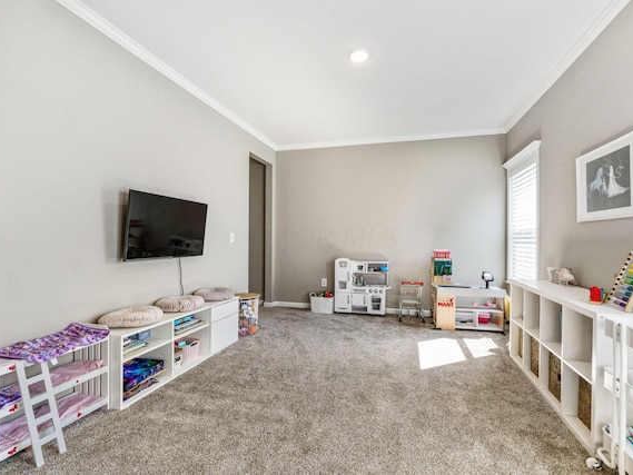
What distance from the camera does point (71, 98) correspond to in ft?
6.57

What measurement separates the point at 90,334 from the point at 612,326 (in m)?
2.71

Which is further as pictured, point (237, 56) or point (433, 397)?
point (237, 56)

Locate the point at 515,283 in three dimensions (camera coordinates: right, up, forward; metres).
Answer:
(1.75, -0.40, 2.63)

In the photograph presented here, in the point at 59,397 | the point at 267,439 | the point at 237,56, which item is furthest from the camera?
the point at 237,56

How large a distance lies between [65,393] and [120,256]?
0.92m

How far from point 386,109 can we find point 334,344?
104 inches

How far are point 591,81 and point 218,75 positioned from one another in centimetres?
293

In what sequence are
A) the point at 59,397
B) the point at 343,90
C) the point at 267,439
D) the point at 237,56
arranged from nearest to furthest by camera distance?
the point at 267,439
the point at 59,397
the point at 237,56
the point at 343,90

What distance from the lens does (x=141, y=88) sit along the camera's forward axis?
252cm

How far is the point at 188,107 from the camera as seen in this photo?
3029 millimetres

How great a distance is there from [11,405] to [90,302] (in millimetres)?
754

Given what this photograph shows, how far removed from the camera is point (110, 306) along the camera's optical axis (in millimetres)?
2261

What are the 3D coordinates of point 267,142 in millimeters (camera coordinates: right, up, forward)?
(-725, 1419, 4636)

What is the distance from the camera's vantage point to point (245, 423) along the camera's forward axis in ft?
5.91

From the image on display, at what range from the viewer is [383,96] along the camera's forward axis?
10.4ft

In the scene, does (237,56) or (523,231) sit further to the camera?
(523,231)

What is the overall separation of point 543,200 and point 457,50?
165cm

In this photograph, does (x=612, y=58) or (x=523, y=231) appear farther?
(x=523, y=231)

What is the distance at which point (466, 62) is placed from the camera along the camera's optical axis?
2.52m

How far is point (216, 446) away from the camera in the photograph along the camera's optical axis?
63.0 inches

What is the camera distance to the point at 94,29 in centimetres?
215

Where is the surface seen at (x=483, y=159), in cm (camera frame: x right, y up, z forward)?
(228, 106, 411)
